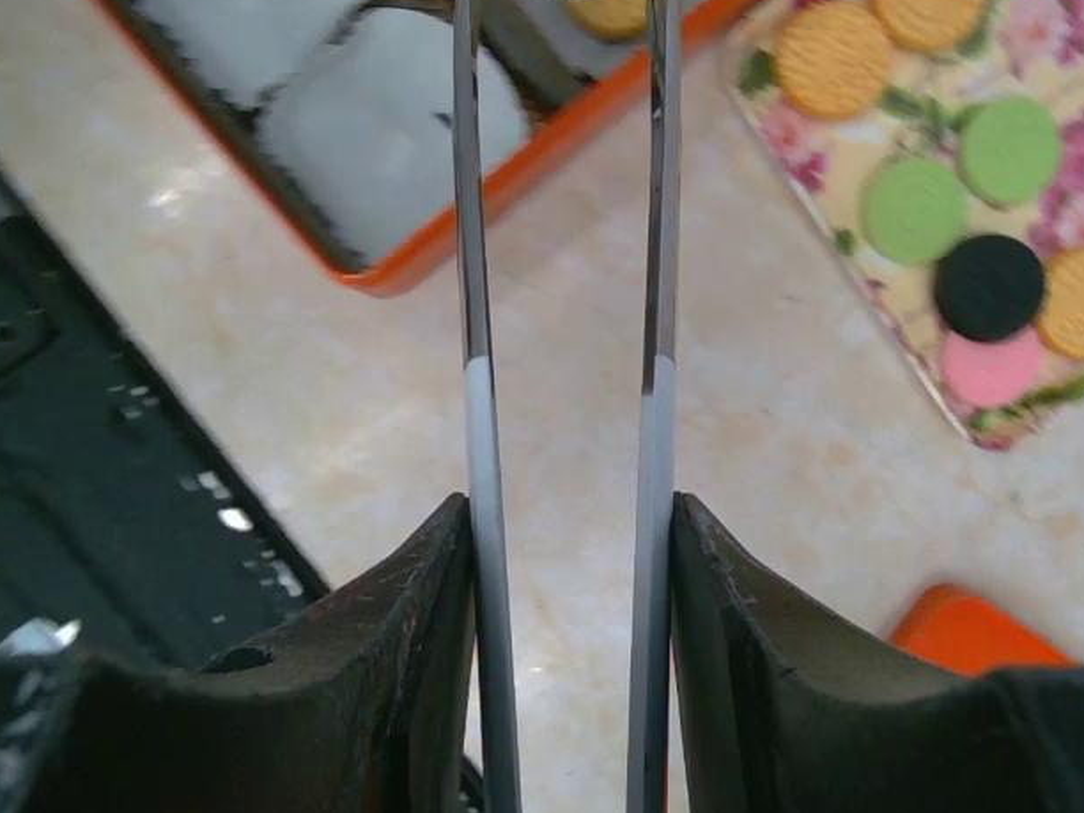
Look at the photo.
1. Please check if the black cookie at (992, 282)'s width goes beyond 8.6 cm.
No
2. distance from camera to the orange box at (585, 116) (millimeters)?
Its depth is about 265 mm.
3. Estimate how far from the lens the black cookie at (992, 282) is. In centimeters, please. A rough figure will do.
Roughly 32 cm from the viewpoint.
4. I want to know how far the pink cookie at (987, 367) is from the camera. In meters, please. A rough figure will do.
Estimated at 0.33 m.
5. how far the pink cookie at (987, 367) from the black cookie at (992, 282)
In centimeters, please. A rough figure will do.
My estimate is 4 cm.
